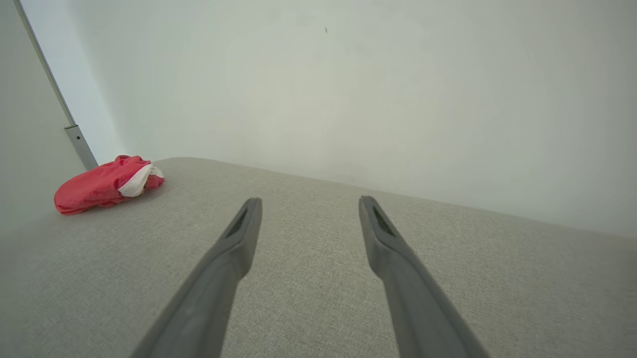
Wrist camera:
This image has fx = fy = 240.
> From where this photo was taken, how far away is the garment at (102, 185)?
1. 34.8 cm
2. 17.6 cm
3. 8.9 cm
1
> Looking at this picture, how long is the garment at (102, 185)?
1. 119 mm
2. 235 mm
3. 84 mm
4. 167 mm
4
